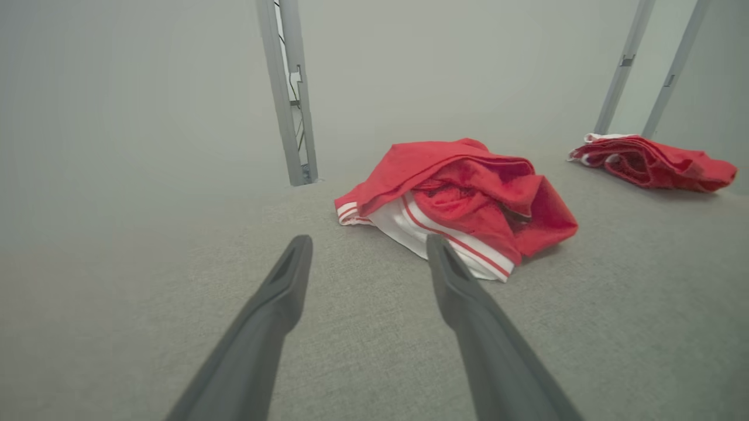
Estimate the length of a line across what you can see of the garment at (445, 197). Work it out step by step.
Actual size ~ 17.9 cm
Edges: (373, 171), (562, 241)
Apparent size = sqrt((562 - 373)**2 + (241 - 171)**2) = 202 px
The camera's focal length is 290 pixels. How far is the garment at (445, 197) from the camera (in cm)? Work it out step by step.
Distance = focal length * actual size / apparent size = 290 * 17.9 / 202 = 25.7 cm
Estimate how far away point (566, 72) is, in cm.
79.7
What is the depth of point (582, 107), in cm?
88.2
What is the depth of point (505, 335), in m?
0.064
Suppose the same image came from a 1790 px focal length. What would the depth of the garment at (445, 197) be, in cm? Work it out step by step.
Distance = focal length * actual size / apparent size = 1790 * 17.9 / 202 = 158.6 cm
